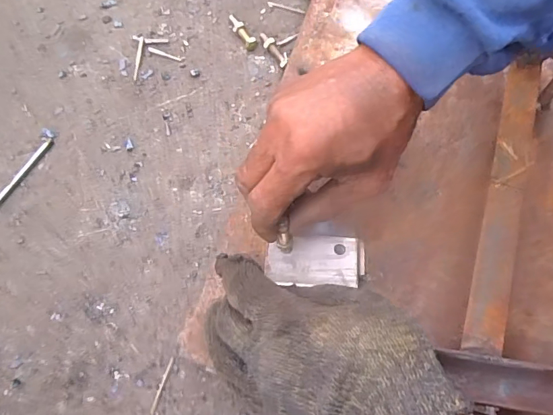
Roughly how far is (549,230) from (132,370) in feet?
1.101

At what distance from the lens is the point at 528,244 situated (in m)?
0.341

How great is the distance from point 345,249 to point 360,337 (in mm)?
112

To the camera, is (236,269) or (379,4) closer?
(236,269)

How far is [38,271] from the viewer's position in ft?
1.112

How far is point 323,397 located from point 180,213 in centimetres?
20.4

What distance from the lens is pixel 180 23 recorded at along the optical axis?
0.437 m

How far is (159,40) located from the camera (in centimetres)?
42.5

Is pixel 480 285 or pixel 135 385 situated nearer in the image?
pixel 480 285

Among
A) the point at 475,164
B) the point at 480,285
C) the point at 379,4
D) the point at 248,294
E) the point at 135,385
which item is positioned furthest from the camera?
the point at 379,4

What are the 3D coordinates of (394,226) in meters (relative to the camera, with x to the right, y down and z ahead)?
(0.091, 0.015, 0.342)

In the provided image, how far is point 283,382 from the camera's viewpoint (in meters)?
0.224

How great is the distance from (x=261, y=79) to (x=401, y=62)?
202 mm

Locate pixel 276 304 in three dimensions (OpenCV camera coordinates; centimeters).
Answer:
(0.0, 5.3, 23.6)

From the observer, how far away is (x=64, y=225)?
0.356 metres

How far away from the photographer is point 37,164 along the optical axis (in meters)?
0.370

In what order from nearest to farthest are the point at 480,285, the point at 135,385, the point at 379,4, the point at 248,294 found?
1. the point at 248,294
2. the point at 480,285
3. the point at 135,385
4. the point at 379,4

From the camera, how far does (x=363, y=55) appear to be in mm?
251

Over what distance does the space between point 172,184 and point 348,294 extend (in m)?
0.193

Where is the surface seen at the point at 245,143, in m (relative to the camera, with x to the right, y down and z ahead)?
(-0.028, -0.057, 0.393)

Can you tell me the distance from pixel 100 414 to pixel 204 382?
0.253 ft

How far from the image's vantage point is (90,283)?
0.340m

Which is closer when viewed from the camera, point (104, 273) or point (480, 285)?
point (480, 285)
